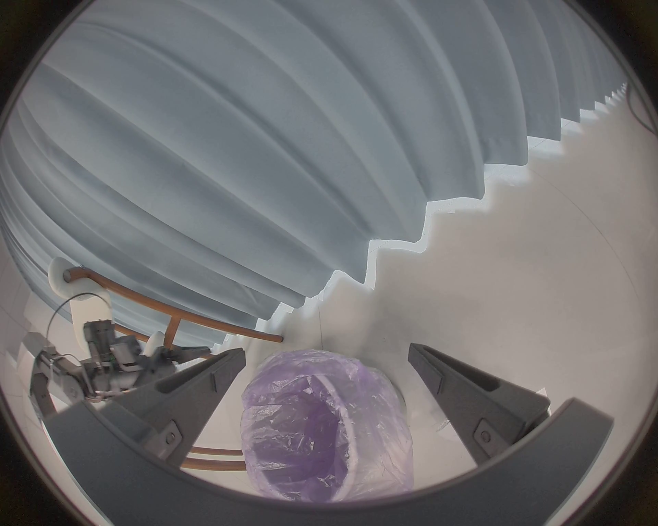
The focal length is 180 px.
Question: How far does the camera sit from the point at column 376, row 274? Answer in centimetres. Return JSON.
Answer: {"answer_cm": 51.1}

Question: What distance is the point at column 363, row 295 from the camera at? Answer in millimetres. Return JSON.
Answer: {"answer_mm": 507}

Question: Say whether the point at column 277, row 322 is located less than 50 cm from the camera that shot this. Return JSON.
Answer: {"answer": false}

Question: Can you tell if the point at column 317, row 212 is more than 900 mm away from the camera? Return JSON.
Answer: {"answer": false}

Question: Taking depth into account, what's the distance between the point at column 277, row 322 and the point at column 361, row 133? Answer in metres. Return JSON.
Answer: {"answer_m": 0.718}

